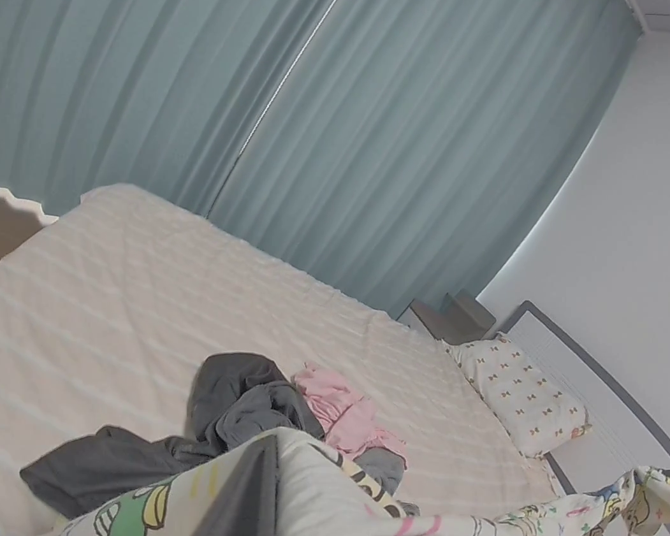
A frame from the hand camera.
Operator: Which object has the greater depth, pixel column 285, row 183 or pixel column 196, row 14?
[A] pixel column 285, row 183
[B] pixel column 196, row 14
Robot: [A]
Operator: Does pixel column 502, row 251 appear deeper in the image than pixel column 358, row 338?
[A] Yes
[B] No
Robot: [A]
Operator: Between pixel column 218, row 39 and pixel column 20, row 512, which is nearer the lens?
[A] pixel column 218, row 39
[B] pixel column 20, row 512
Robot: [B]
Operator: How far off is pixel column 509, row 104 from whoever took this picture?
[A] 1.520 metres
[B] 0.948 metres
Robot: [A]
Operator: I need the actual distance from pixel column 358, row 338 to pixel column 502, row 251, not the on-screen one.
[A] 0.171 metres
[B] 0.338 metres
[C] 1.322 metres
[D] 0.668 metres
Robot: [C]
